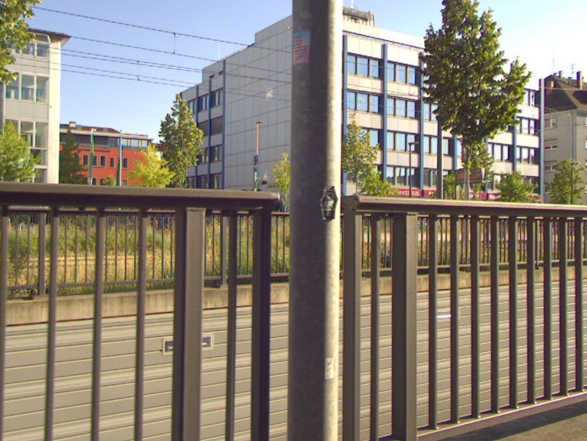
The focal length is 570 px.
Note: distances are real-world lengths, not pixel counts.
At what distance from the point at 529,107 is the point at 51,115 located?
56318mm

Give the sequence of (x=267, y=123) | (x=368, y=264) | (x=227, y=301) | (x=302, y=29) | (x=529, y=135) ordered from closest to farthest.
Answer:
(x=302, y=29), (x=368, y=264), (x=227, y=301), (x=267, y=123), (x=529, y=135)

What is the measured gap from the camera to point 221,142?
61081mm

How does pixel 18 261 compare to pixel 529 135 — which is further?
pixel 529 135

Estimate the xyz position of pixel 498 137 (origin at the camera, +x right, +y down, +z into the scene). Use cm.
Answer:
(2315, -908, 6786)

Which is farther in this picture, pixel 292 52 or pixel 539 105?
pixel 539 105

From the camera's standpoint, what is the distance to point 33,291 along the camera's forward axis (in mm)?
6244

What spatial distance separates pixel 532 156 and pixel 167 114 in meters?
59.1

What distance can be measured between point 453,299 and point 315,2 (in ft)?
30.4

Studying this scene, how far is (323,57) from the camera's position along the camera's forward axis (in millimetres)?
1881

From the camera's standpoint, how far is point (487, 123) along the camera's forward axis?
507 inches

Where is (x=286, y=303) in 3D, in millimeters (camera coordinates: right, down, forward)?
(-118, 1152, 8237)

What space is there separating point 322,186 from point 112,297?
214 inches

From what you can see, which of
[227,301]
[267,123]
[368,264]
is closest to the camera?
[368,264]

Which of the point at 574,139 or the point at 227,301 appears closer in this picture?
the point at 227,301

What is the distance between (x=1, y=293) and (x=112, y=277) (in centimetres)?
131

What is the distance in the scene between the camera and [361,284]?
30.3 ft

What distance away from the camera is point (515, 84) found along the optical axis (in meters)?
13.0

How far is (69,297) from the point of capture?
6375 millimetres

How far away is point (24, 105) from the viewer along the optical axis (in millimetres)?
35754

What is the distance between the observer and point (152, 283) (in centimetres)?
770

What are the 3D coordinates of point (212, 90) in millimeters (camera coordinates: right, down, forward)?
(-10248, -15677, 69990)

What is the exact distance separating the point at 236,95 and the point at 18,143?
2959 cm
